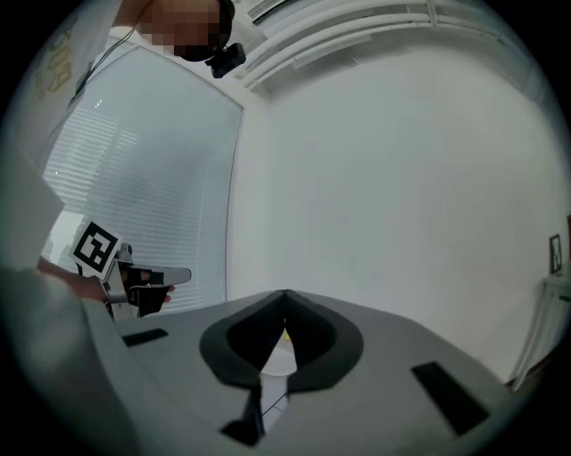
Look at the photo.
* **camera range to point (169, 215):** 50.2 cm
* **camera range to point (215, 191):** 70.7 cm
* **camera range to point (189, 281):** 54.0 cm
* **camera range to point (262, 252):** 93.8 cm
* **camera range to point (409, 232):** 46.7 cm
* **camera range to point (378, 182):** 56.4 cm
